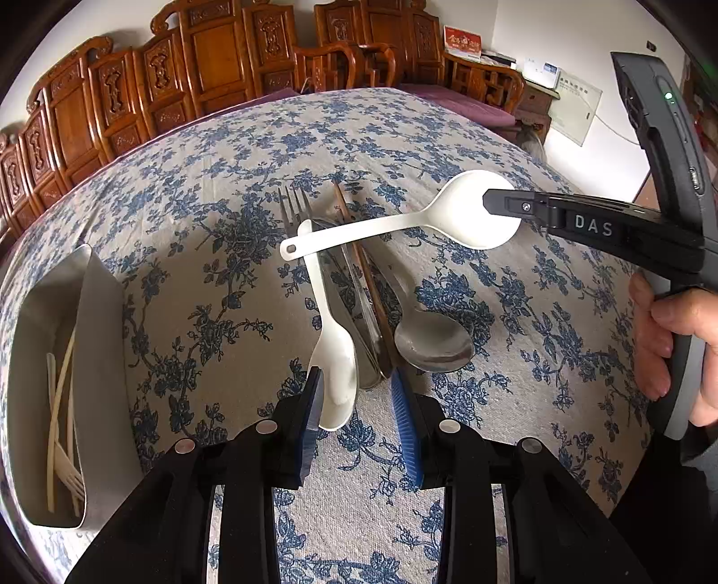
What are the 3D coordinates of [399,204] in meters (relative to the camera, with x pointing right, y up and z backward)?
(0.037, 0.092, -0.239)

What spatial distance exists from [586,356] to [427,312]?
0.137 metres

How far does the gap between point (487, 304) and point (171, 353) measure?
0.220 m

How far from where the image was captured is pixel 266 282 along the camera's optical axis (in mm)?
186

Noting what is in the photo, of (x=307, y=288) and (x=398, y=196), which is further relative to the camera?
(x=398, y=196)

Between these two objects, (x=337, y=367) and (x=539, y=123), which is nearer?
(x=337, y=367)

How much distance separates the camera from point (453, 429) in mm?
75

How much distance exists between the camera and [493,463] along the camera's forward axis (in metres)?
0.061

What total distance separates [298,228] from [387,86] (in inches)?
29.59

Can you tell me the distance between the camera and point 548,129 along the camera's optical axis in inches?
45.57

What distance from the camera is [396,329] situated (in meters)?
0.166

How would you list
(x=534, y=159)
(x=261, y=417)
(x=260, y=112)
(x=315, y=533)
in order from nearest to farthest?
1. (x=315, y=533)
2. (x=261, y=417)
3. (x=534, y=159)
4. (x=260, y=112)

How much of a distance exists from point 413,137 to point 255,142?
0.746 feet

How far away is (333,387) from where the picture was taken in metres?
0.141

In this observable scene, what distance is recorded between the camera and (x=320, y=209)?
23.2cm

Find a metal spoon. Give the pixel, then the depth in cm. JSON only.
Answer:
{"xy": [431, 344], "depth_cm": 15.1}

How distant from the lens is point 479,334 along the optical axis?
0.548 ft

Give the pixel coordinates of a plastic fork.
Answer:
[67,468]

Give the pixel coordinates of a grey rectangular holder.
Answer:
[97,324]

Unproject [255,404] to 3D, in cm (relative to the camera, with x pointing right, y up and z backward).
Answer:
(-5.7, -5.4, -13.9)
